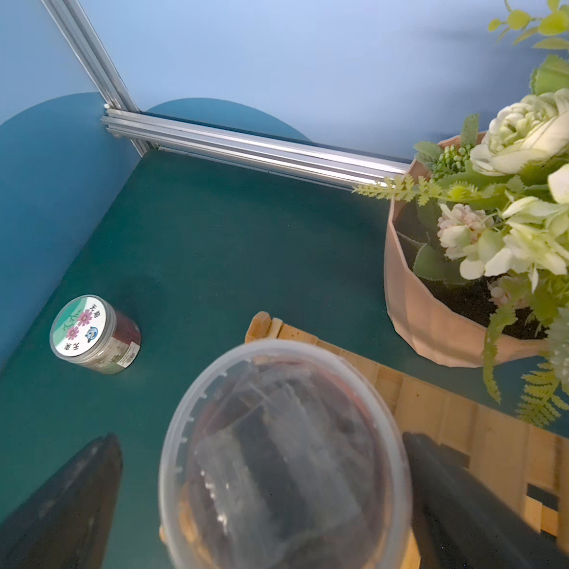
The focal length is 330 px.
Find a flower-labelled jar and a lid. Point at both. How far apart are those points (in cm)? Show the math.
Flower-labelled jar: at (94, 340), depth ≈ 41.0 cm
Lid: at (284, 491), depth ≈ 8.5 cm
Difference across the image ≈ 21.2 cm
Depth difference = 41.0 - 8.5 = 32.5 cm
Straight-line distance = √(difference across the image² + depth difference²) = √(21.2² + 32.5²) = 38.8 cm
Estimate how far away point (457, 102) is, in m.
0.372
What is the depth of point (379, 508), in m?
0.079
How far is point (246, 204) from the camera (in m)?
0.567
